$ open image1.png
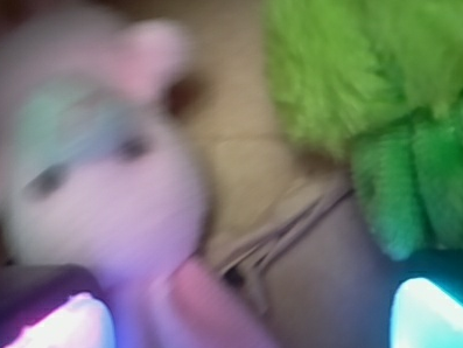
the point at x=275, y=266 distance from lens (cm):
8.4
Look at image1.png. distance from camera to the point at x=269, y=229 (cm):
8.1
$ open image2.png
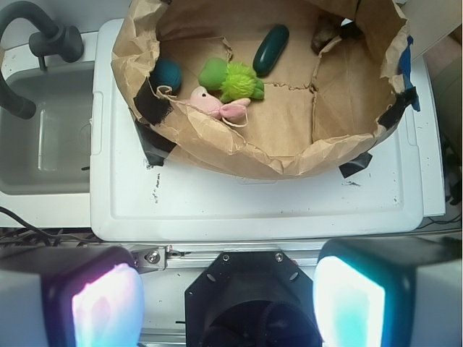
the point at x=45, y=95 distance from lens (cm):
35.3
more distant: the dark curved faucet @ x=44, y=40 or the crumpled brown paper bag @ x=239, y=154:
dark curved faucet
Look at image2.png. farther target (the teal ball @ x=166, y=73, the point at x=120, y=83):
teal ball @ x=166, y=73
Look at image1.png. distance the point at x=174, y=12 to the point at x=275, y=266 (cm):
6.6
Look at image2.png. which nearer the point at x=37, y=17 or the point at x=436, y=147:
point at x=37, y=17
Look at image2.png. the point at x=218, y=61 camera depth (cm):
25.9
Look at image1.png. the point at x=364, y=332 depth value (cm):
7.9
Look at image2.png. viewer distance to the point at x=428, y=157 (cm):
28.4
